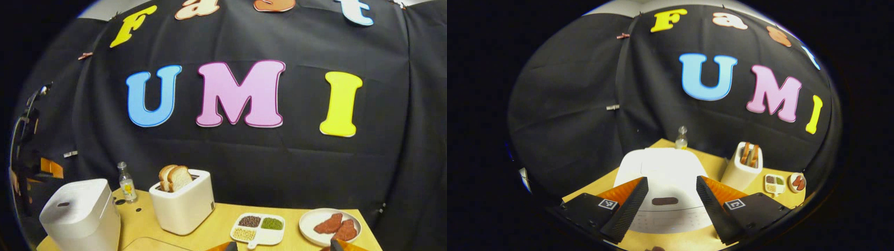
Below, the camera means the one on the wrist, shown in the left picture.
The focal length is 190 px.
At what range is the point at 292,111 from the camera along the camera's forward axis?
0.674m

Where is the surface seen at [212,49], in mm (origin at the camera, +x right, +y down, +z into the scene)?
(-74, -373, 746)

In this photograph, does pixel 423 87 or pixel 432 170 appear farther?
pixel 423 87

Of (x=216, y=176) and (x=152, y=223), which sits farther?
(x=216, y=176)

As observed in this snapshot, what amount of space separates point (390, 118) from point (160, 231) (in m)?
1.041

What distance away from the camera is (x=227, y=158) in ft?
2.418

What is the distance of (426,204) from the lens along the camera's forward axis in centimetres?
32.6

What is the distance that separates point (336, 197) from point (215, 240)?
1.838 ft

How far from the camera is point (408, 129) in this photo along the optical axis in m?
0.524

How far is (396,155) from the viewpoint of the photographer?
0.554 meters

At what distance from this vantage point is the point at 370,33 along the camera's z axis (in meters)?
0.588

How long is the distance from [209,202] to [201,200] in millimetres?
59

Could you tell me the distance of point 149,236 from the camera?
45.8 cm

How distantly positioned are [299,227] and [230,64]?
2.335 feet

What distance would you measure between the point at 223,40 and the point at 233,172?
0.644 metres

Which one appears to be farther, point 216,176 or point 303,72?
point 216,176

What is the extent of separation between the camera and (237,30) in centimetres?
72.2

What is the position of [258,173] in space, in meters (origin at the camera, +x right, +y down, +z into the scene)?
(0.140, 0.219, 0.708)

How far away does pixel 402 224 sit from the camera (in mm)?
404

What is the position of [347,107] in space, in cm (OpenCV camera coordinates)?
(48.3, -10.2, 61.9)

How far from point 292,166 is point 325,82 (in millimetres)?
414
